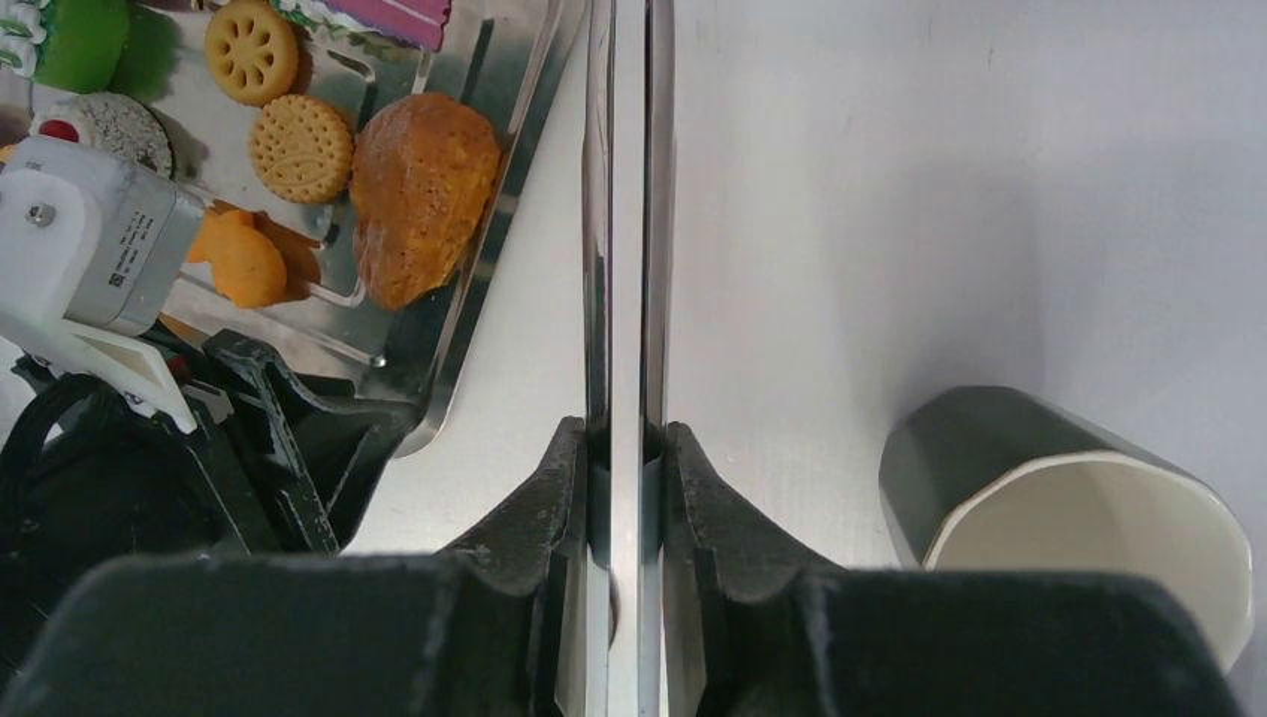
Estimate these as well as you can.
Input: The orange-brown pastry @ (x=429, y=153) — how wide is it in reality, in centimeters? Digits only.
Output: 5.8
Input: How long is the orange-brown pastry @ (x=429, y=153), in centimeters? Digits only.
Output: 9.7
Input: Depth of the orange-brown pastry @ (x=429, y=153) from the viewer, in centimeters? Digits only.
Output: 26.7
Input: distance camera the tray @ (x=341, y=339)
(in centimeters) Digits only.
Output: 31.9
